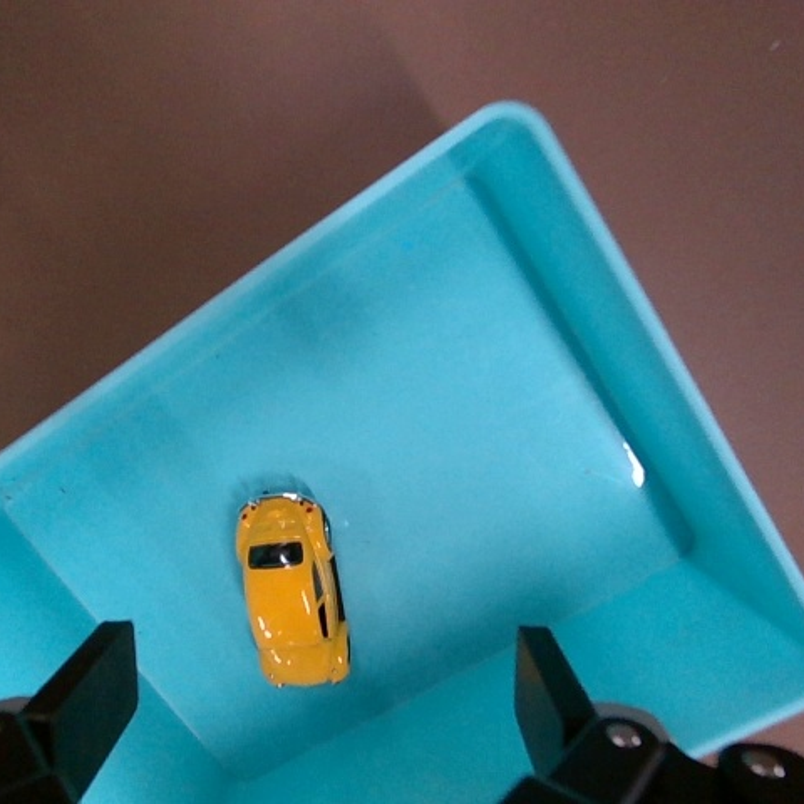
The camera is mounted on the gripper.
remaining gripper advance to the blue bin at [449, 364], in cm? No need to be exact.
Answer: 15 cm
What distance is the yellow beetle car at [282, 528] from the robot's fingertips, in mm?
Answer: 152 mm
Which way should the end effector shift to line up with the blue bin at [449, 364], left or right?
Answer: right
